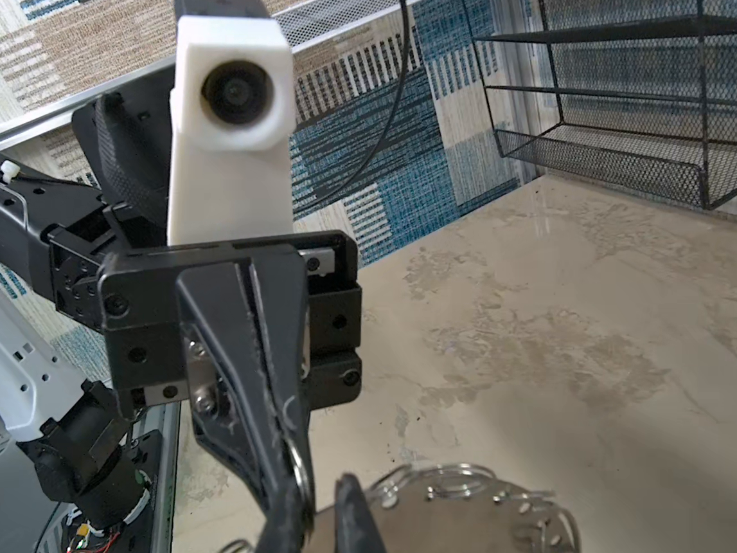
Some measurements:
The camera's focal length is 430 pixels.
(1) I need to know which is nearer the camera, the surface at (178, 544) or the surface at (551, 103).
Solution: the surface at (178, 544)
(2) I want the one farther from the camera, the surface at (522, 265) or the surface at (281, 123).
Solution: the surface at (522, 265)
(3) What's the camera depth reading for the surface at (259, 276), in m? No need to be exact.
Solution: 0.15 m
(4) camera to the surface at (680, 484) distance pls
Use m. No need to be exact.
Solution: 0.34 m
